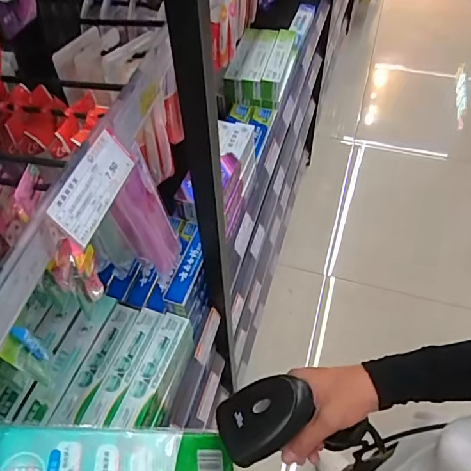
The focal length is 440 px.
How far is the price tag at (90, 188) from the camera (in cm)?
33.8
